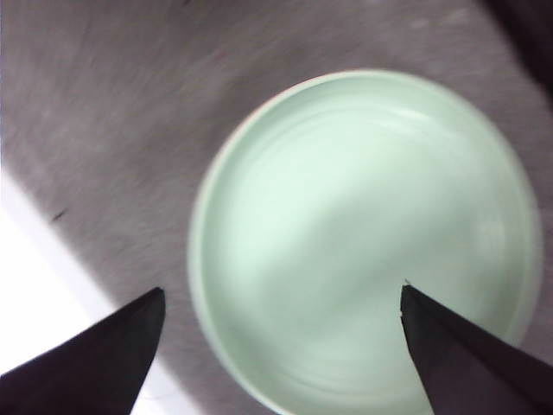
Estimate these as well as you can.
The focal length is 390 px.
### Along the approach direction, how far must the gripper still advance to reach the green plate at pixel (363, 198)? (in inches)
About 5.3 in along the axis.

### Please report the left/right offset of the green plate at pixel (363, 198) from the gripper. (in inches)
I'd say 2.0 in to the right.

